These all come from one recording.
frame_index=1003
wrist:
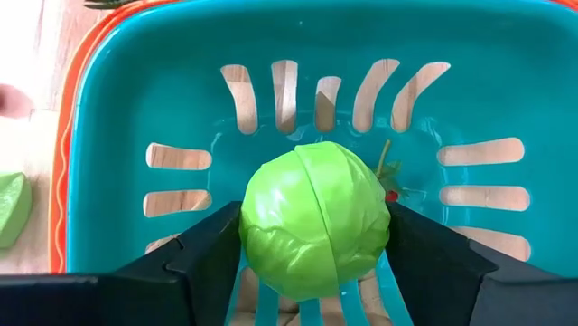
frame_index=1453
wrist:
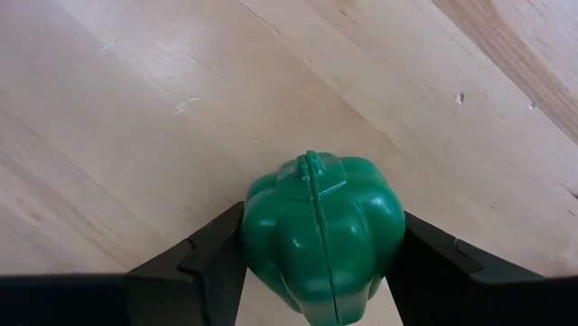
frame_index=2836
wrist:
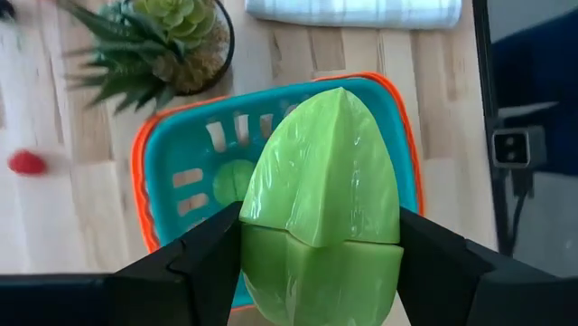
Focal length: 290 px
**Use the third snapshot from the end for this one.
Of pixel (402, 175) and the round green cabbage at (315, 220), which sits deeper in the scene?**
Pixel (402, 175).

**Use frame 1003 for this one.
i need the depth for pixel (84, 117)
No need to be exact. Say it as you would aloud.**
Eleven centimetres.

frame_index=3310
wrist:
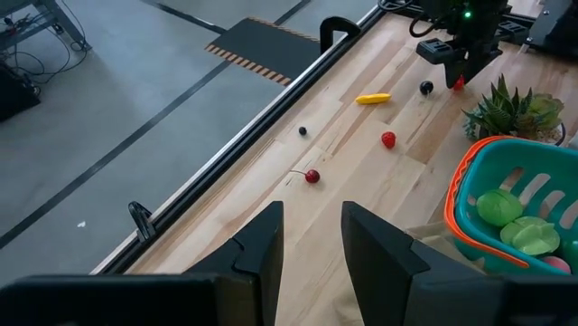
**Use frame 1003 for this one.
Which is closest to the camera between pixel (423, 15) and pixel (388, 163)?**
Pixel (423, 15).

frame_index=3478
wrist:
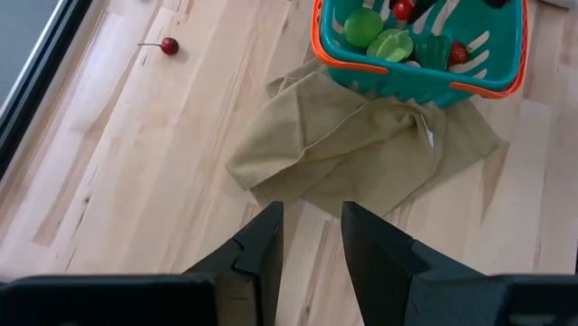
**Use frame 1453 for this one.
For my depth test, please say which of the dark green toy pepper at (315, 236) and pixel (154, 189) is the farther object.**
Pixel (154, 189).

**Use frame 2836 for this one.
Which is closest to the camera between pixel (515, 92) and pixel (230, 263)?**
Pixel (230, 263).

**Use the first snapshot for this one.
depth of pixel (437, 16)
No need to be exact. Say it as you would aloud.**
Eleven centimetres.

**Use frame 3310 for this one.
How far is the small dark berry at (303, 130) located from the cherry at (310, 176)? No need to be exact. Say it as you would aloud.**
Eleven centimetres.

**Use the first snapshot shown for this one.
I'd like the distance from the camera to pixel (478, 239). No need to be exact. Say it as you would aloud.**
Eighteen centimetres.

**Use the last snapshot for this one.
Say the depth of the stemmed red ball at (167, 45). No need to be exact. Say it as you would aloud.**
Thirty-nine centimetres.

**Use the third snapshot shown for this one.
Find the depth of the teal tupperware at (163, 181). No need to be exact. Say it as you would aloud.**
Twenty-three centimetres.

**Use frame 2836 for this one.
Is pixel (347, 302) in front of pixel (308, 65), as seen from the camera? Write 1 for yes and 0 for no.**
1

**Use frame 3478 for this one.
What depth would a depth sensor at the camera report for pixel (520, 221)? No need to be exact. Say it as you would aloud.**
Thirty-eight centimetres.

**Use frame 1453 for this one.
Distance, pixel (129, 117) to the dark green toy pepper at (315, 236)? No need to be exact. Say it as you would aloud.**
Nine centimetres.

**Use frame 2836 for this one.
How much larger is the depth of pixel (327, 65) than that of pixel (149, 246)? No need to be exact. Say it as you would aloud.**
Eleven centimetres.

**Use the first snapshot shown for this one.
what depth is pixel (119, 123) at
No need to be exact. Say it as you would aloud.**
Thirteen centimetres.

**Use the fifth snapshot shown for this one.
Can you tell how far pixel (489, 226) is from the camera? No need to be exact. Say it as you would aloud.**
Thirty-seven centimetres.

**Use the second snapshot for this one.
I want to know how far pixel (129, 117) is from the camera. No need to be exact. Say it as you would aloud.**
Eleven centimetres.

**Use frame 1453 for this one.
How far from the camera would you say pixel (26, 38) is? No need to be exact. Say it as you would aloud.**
Eleven centimetres.

